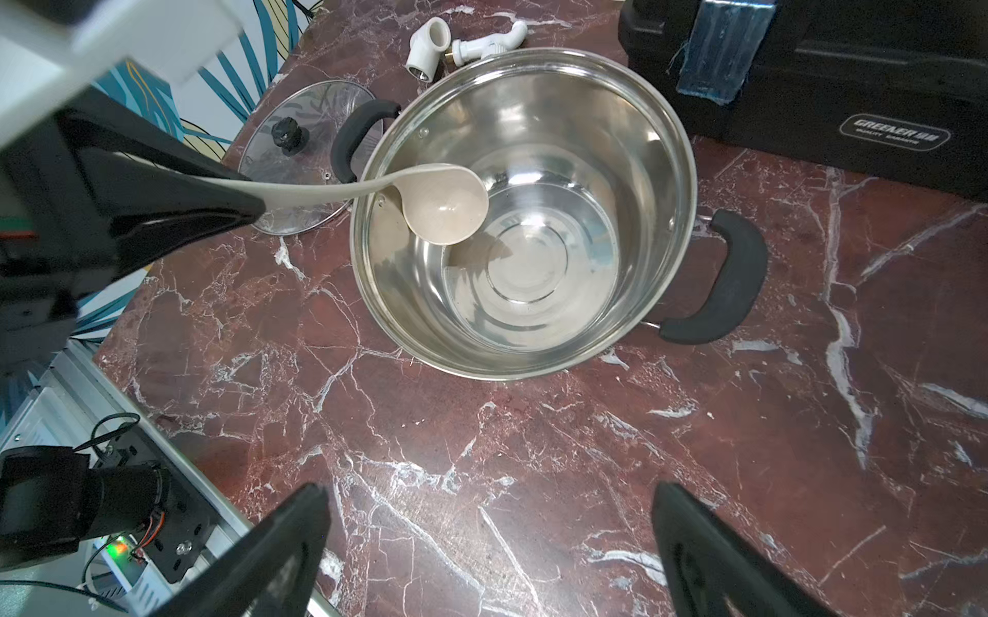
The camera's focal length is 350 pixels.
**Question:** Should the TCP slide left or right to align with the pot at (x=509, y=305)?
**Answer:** Right.

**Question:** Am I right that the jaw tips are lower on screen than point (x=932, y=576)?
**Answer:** No.

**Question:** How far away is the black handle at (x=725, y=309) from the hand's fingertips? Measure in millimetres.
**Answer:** The gap is 174mm.

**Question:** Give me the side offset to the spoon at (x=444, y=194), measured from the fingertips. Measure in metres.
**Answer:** Something like 0.043m left.

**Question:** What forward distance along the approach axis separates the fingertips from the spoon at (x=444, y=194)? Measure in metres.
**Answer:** Still 0.285m.

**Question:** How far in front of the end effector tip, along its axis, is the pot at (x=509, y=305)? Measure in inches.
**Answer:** Something like 10.2in.

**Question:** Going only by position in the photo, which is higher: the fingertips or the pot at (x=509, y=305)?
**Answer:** The pot at (x=509, y=305) is higher in the photo.

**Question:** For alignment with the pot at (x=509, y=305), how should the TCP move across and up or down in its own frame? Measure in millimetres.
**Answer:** You'd move 23mm right and 74mm down.

